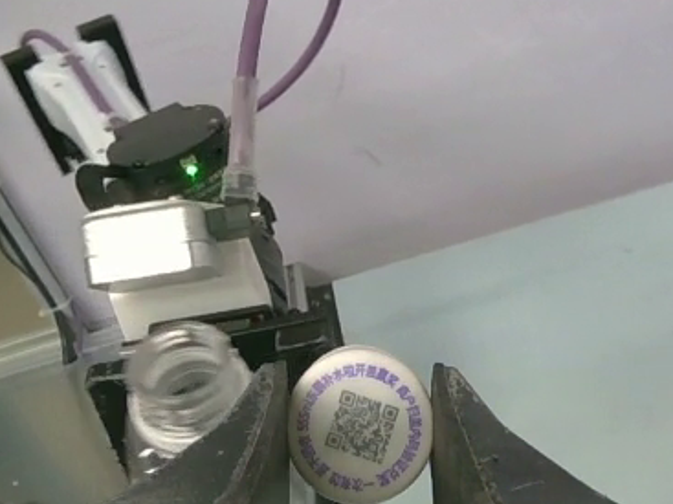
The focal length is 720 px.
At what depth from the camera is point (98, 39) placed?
57.2 cm

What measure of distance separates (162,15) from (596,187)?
556 millimetres

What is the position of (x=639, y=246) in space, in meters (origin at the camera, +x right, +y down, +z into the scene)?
(0.331, -0.006, 0.770)

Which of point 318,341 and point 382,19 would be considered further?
point 382,19

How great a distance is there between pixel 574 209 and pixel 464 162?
0.146m

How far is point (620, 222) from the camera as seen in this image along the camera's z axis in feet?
2.683

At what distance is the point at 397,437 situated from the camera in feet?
0.333

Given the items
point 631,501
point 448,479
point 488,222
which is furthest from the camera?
point 488,222

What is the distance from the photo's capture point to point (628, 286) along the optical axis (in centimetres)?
72.4

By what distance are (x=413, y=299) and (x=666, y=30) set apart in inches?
16.63

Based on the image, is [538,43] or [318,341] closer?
[318,341]

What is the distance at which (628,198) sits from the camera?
854 millimetres

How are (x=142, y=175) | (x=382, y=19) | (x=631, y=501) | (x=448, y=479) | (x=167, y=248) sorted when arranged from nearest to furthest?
1. (x=448, y=479)
2. (x=167, y=248)
3. (x=142, y=175)
4. (x=631, y=501)
5. (x=382, y=19)

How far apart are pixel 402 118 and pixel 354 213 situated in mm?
132

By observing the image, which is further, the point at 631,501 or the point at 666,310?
the point at 666,310

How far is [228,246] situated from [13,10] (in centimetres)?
59.2

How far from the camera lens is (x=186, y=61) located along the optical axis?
0.779 meters

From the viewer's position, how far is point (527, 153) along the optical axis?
87.4 centimetres

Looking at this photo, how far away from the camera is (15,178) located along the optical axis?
0.823m

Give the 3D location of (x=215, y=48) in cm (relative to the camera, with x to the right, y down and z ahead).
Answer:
(-12.6, -21.3, 77.5)

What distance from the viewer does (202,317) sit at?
0.937ft

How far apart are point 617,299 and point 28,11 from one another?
2.153 ft

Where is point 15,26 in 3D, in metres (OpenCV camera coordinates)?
(-0.321, -0.225, 0.745)
